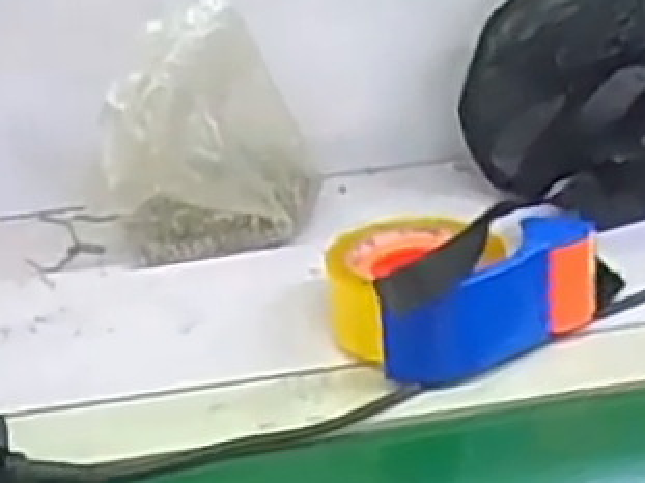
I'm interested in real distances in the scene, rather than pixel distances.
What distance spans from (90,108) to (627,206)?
374 mm

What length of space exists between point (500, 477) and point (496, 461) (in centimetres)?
1.0

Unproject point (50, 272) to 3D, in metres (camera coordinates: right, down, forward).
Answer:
(-0.183, 0.021, 0.819)

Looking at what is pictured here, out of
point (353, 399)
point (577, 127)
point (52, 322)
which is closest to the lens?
point (353, 399)

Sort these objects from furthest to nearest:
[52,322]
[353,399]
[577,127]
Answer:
[577,127]
[52,322]
[353,399]

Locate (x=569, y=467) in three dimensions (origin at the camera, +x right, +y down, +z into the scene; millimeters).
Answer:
(151, 139, 767)

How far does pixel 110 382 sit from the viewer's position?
2.350ft

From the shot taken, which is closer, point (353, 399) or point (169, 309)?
point (353, 399)

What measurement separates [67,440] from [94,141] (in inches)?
8.87

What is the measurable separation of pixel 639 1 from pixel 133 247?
1.263 ft

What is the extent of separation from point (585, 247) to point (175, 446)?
0.269 m

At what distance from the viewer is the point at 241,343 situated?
0.743m

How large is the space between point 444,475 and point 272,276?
16.6cm

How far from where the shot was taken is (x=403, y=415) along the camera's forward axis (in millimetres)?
703

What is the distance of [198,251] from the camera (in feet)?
2.774

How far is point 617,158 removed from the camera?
0.938m

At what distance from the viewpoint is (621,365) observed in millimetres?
748

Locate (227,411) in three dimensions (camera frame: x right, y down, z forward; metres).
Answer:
(-0.053, 0.095, 0.679)

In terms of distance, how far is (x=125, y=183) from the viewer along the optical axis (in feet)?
2.575

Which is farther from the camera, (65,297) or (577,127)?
(577,127)

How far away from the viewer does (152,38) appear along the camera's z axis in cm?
78.7

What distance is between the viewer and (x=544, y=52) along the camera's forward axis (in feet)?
2.931
